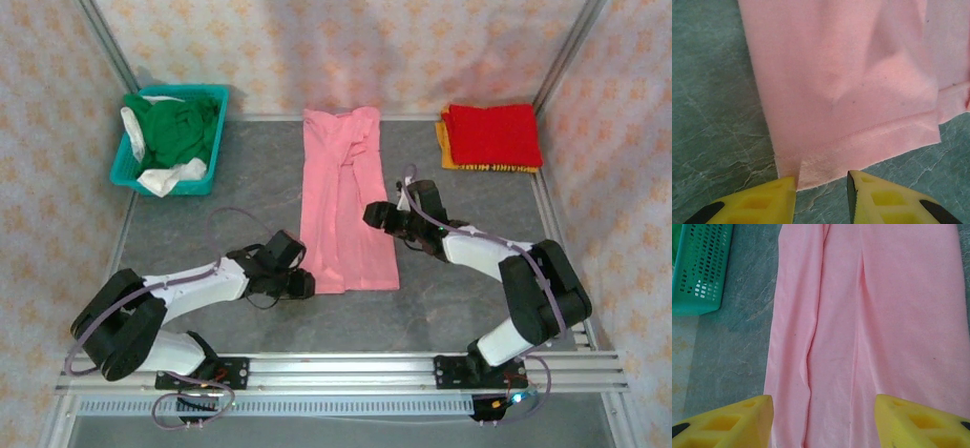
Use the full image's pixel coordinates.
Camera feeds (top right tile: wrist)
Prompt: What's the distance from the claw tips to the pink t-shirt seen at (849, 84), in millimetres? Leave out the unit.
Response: 53

